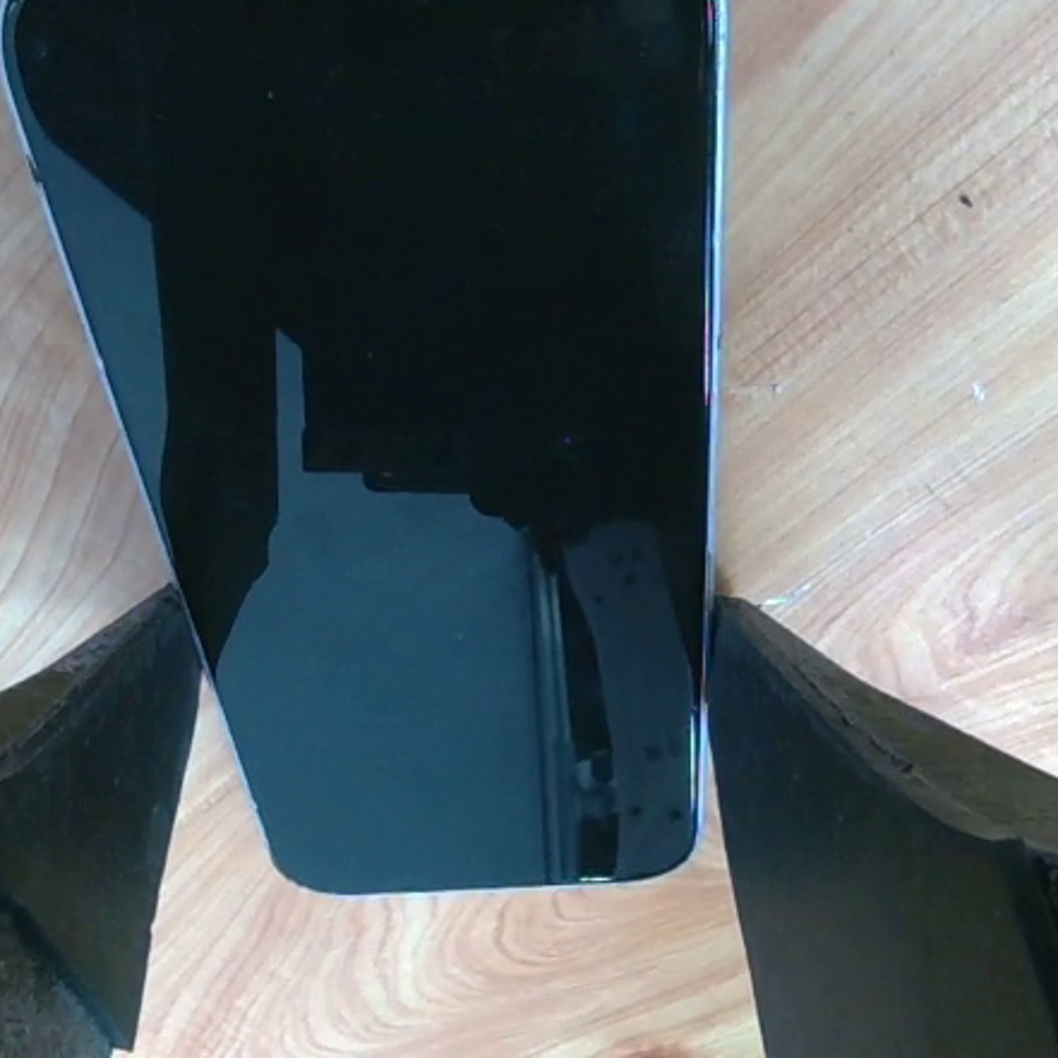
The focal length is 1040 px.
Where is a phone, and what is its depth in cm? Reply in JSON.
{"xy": [437, 387], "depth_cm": 12.0}
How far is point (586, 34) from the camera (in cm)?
10.0
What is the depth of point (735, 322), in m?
0.12
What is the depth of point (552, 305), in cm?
11.5
